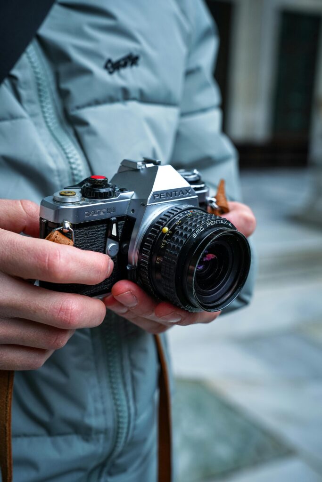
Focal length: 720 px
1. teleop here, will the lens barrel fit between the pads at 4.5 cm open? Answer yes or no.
no
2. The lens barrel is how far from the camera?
48.1 cm
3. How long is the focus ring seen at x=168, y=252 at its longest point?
6.5 cm
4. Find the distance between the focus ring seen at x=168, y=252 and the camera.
49.3 cm
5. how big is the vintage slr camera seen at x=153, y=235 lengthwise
15.0 cm
